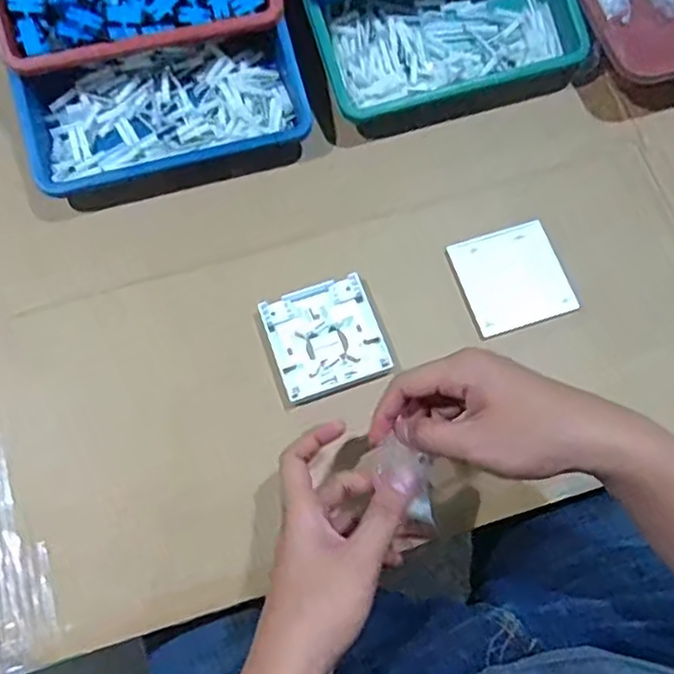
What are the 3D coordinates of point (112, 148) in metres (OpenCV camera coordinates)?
(-0.199, -0.166, 0.574)

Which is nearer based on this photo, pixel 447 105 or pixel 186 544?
pixel 186 544

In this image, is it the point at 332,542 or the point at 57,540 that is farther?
the point at 57,540

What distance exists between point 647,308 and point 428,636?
0.320m

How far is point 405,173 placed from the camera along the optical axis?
1.902ft

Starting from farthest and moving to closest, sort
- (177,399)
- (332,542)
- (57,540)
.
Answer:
1. (177,399)
2. (57,540)
3. (332,542)

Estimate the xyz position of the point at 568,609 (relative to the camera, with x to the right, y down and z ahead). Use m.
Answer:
(0.150, 0.177, 0.420)

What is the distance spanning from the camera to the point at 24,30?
53.3 cm

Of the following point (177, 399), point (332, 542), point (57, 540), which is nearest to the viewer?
point (332, 542)

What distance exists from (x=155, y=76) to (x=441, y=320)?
1.099ft

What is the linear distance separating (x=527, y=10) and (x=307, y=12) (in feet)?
0.682

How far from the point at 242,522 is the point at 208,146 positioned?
0.317 meters

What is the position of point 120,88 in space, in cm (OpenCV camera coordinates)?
(-19.3, -22.1, 57.6)

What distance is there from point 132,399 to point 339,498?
0.631ft

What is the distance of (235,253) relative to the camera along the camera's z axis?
0.577m

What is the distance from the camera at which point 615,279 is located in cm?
54.7

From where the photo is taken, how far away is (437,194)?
57.7cm

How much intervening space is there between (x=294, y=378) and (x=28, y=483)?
21.8 centimetres

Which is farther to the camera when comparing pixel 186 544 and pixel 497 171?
pixel 497 171

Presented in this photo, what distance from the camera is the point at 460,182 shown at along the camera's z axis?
0.571 meters

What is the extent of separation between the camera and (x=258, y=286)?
58.0 cm

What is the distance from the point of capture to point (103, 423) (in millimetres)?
512

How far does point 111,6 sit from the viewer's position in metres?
0.542
